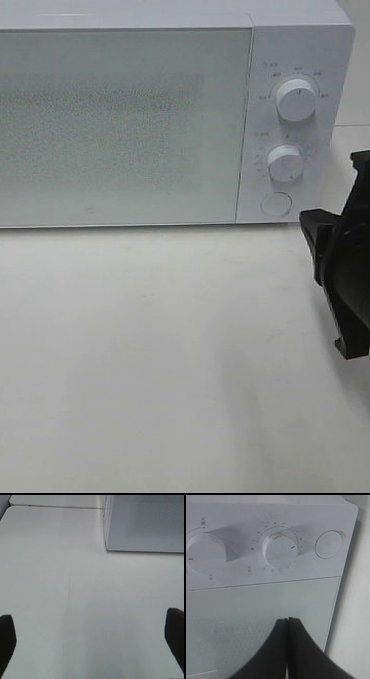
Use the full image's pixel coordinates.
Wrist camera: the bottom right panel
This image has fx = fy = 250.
* **proximity winner the timer knob at [279, 548] vs the surface at [262, 594]:** the timer knob at [279, 548]
* **depth reading for the surface at [254, 536]:** 0.24 m
* **straight-line distance the timer knob at [279, 548] to the round door button at [329, 544]:** 0.06 m
* **spatial distance the surface at [256, 673] to the surface at [243, 515]:** 0.18 m
